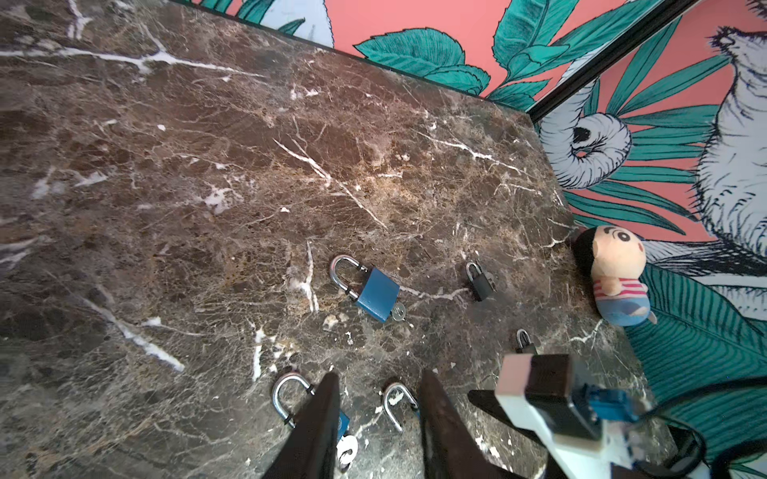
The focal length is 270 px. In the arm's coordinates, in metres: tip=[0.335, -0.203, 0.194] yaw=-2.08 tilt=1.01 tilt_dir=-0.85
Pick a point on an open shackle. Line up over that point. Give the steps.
Open shackle: pixel (396, 404)
Spot straight below the gripper: (276, 380)
Error right in the picture ≈ 0.123 m
Error up in the picture ≈ -0.023 m
Picture right, in the arm's axes = (cos(yaw), sin(yaw)) = (cos(-2.08), sin(-2.08)) = (-0.487, -0.873)
Picture up, in the arm's axes = (-sin(yaw), cos(yaw)) = (0.873, -0.487)
Move = error right × picture right + error up × picture up = 0.123 × (-0.487, -0.873) + (-0.023) × (0.873, -0.487) = (-0.080, -0.096) m
Goal = tip + move = (0.335, -0.203) + (-0.080, -0.096) = (0.255, -0.299) m
Distance to move = √((-0.080)² + (-0.096)²) = 0.125 m
Lined up before moving (within 0.02 m)? 0.125 ≥ 0.02, so no
